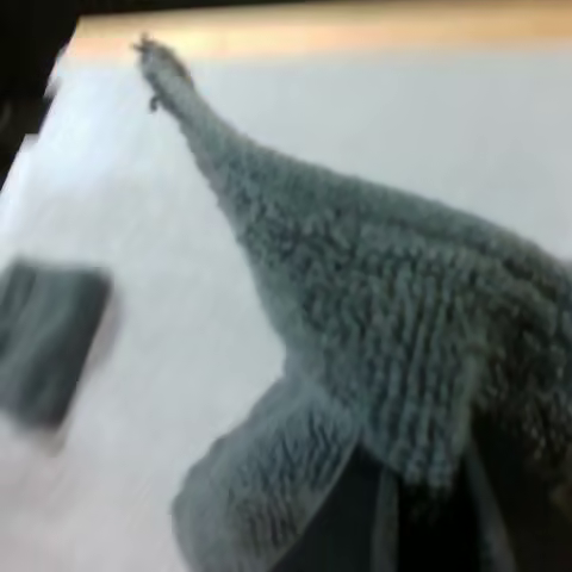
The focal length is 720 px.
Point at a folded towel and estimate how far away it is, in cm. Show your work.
Pixel: (48, 340)
Edge pixels: (41, 426), (57, 266)
Span in the image = √((57 - 41)² + (426 - 266)²) = 161 px
Physical span ≈ 14.6 cm
Depth = focal length × physical span / span in the image = 720 × 14.6 / 161 = 65.3 cm
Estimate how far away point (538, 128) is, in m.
0.539
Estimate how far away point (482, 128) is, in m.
0.559
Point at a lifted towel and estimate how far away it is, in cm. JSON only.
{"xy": [454, 347], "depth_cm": 10.3}
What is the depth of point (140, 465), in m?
0.597
